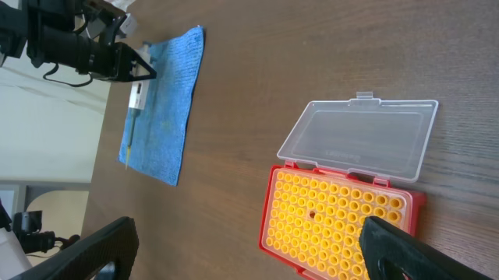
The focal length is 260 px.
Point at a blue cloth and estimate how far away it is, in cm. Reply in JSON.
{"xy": [175, 54], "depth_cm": 54.0}
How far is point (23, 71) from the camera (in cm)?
128.3
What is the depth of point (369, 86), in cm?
25.5
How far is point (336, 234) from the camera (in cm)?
20.0
